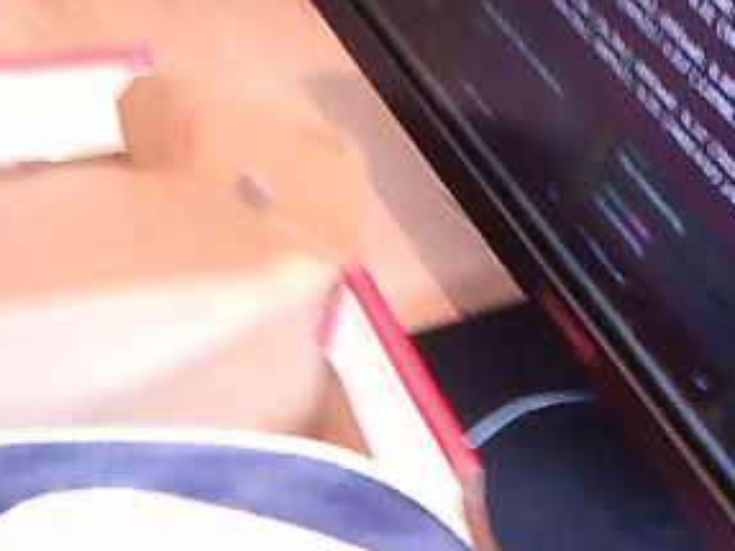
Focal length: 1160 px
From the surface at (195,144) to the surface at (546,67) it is 19.9 centimetres.
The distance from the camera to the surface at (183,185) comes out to 51.1 centimetres.
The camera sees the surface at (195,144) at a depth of 51.6 centimetres.
